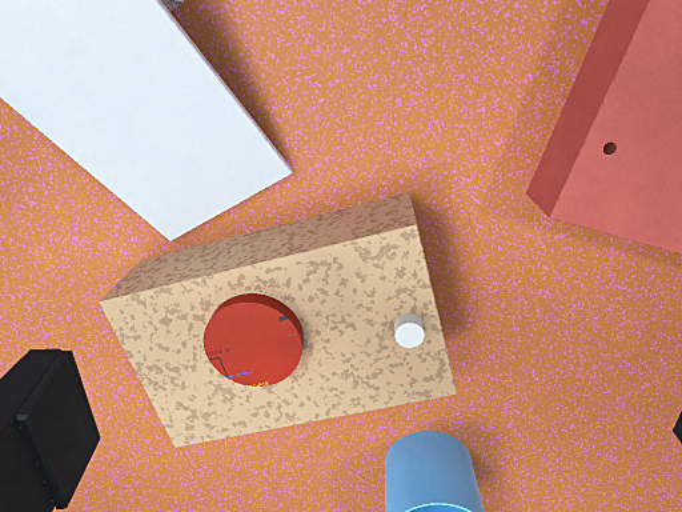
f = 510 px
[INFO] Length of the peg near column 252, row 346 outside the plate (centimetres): 0.8
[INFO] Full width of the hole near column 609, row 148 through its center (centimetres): 0.5
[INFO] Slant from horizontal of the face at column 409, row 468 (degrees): 89
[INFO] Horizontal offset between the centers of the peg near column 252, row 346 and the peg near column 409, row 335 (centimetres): 6.5
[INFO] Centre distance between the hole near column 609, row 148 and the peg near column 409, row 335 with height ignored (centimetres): 10.2
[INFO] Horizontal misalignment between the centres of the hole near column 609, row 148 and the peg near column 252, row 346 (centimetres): 15.7
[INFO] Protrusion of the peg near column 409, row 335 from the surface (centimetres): 0.8
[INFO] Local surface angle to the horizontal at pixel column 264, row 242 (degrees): 90
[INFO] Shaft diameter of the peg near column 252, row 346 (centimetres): 4.1
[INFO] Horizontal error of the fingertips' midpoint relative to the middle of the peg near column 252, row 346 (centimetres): 8.1
